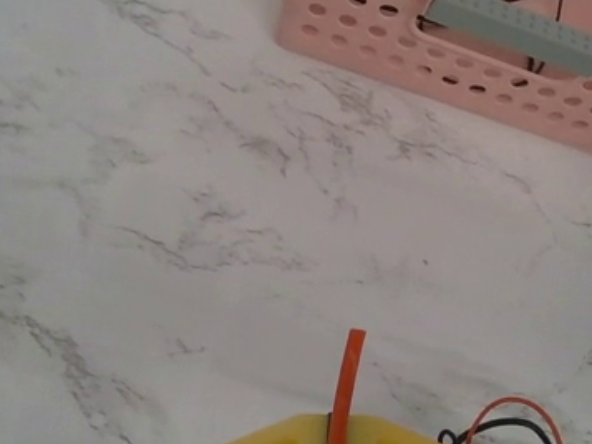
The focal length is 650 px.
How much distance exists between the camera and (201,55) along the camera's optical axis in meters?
0.325

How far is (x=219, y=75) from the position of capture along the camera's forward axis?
0.323m

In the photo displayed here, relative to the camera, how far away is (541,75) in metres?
0.304

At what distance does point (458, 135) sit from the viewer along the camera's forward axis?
339 mm

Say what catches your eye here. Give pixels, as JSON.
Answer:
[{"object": "thin orange cable strand", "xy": [347, 388]}]

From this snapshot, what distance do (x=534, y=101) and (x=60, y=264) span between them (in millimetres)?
235

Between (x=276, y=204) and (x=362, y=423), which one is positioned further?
(x=276, y=204)

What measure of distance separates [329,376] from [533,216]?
0.140 m

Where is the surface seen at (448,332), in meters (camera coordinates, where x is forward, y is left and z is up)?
(0.295, -0.071, -0.051)

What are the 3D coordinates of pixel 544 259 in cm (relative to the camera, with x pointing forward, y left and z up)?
(32.1, -12.6, -1.9)

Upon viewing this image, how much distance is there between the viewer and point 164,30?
32.7 cm

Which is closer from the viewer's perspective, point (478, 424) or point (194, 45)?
point (478, 424)

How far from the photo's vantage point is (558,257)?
32.3 centimetres

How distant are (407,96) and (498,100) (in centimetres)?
4.7

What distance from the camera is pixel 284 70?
332 millimetres

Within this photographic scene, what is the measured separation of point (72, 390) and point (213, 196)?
10.2cm

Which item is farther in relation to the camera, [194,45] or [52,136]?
[194,45]

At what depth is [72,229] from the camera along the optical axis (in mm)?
279
